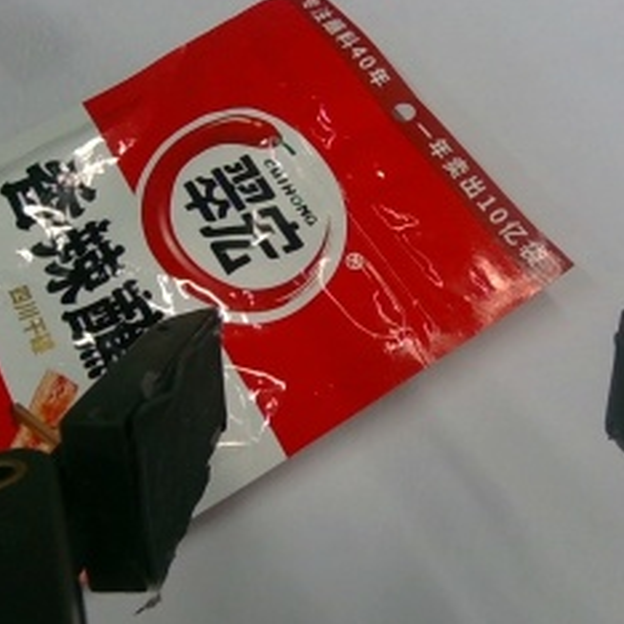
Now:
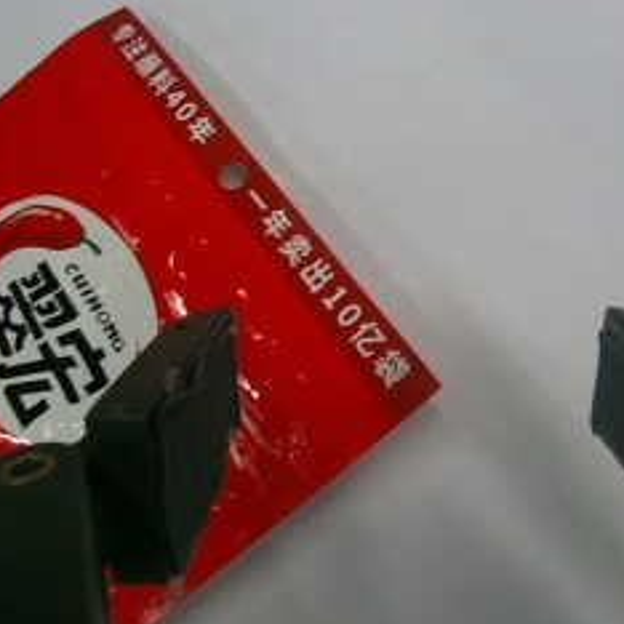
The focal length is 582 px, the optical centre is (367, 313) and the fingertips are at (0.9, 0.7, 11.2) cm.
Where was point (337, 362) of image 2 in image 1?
[490, 246]
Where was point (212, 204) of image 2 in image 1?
[387, 129]
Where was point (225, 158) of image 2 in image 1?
[398, 99]
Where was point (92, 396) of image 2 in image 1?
[288, 256]
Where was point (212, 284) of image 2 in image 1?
[388, 185]
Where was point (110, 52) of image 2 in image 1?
[301, 14]
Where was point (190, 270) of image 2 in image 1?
[370, 174]
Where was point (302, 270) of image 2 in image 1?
[461, 182]
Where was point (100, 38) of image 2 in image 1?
[291, 3]
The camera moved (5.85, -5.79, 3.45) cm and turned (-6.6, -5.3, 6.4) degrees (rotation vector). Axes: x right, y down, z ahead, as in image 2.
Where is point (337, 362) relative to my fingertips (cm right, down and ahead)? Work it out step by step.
In image 1: (490, 246)
Lens distortion: small
Corrected for the turn = (490, 246) rotated by (6.6, 5.3, -6.4) degrees = (538, 157)
Parallax in y = 157 - 362 = -205 px
Pixels from centre = 157 - 313 = -156 px
Depth = (focal length · move down - pixels from centre · move ahead) / parallax = (582 · (-5.79) - (-156) · 3.45) / (-205) = (-3369.78 - (-538.2)) / (-205) = -2831.58 / (-205) = 13.8 cm
Right of the camera = (x - centre x) · depth / focal length = (337 - 367) · 13.8 / 582 = -0.7 cm
Down from the camera = (y - centre y) · depth / focal length = (362 - 313) · 13.8 / 582 = 1.2 cm
Offset = (right, down, depth) - fingertips = (-0.7, 1.2, 13.8) - (0.9, 0.7, 11.2) = (-1.6, 0.5, 2.6) cm
Would closing now pinch that exact spot? no
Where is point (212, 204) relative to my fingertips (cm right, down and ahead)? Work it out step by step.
In image 1: (387, 129)
Lens distortion: small
Corrected for the turn = (387, 129) rotated by (6.6, 5.3, -6.4) degrees = (418, 47)
Parallax in x = 418 - 212 = 206 px
Pixels from centre = 418 - 367 = 51 px
Depth = (focal length · move right - pixels from centre · move ahead) / parallax = (582 · 5.85 - 51 · 3.45) / 206 = (3404.7 - 175.95) / 206 = 3228.75 / 206 = 15.7 cm
Right of the camera = (x - centre x) · depth / focal length = (212 - 367) · 15.7 / 582 = -4.2 cm
Down from the camera = (y - centre y) · depth / focal length = (204 - 313) · 15.7 / 582 = -2.9 cm
Offset = (right, down, depth) - fingertips = (-4.2, -2.9, 15.7) - (0.9, 0.7, 11.2) = (-5.1, -3.6, 4.5) cm
Would closing now pinch that exact spot? no
